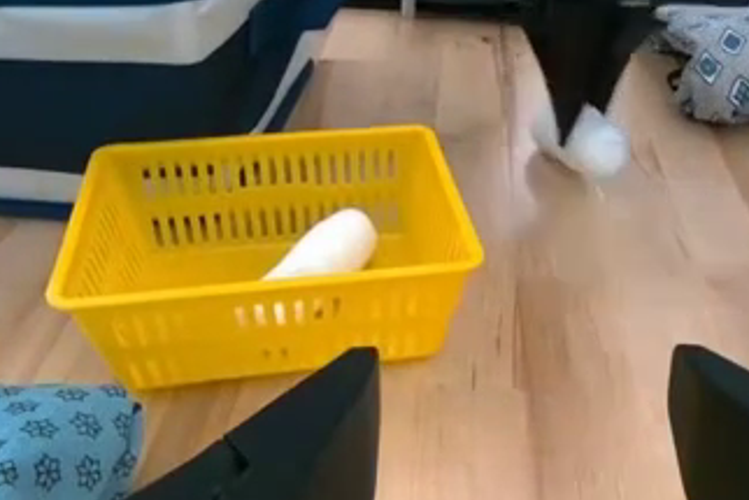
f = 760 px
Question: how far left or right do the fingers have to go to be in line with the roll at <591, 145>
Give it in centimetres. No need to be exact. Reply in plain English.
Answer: Centering the tool tip on the roll at <591, 145> calls for a sideways translation of 7 cm to the right.

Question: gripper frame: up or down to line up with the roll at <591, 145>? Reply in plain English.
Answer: For pointing at the roll at <591, 145>, the required vertical shift in the gripper's frame is down.

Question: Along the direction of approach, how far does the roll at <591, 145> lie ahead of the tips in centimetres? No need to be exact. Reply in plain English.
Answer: The approach depth from the fingertips to the roll at <591, 145> is about 32 cm.

